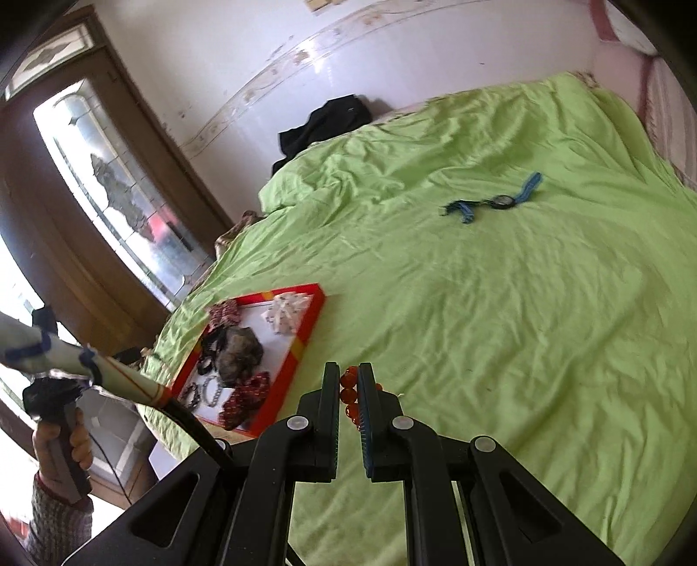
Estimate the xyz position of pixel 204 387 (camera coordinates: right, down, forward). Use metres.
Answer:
(-0.250, 0.154, 0.412)

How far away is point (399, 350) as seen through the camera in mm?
310

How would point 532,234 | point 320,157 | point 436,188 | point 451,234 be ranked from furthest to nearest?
point 320,157
point 436,188
point 451,234
point 532,234

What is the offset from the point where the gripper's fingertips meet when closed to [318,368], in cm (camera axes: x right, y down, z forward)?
(-3.6, 5.2, 21.6)

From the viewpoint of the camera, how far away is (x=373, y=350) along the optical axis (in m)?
0.327

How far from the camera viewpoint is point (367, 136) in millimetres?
587

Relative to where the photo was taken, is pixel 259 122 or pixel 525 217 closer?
pixel 525 217

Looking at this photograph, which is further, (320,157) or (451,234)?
(320,157)

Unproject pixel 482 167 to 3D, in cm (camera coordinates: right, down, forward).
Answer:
(28.1, -27.4, 44.8)

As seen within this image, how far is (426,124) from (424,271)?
0.373 meters

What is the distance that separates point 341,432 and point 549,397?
0.209 meters

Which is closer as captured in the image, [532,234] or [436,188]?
[532,234]

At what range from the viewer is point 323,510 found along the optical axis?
202 millimetres

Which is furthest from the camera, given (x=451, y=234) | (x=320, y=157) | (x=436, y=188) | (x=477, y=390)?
(x=320, y=157)

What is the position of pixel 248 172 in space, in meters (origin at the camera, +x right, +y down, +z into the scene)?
(-0.461, -0.617, 1.122)

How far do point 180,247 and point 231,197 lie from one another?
1.281ft

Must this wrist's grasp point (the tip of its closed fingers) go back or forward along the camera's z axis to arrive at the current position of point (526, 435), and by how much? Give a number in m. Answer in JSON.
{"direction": "forward", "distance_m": 0.035}

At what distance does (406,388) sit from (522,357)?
128mm

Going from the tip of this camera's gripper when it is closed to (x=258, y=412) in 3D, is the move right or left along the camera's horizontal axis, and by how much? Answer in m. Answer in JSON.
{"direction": "left", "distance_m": 0.105}

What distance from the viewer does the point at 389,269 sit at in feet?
1.388

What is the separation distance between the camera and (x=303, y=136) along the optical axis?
0.745 meters

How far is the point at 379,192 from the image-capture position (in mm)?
613

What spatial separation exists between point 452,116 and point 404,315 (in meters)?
0.472

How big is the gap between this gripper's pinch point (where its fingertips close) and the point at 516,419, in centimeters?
16.7

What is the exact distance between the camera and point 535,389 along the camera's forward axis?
0.194 metres

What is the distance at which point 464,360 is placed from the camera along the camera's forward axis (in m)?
0.262

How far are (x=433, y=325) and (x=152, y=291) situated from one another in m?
1.203
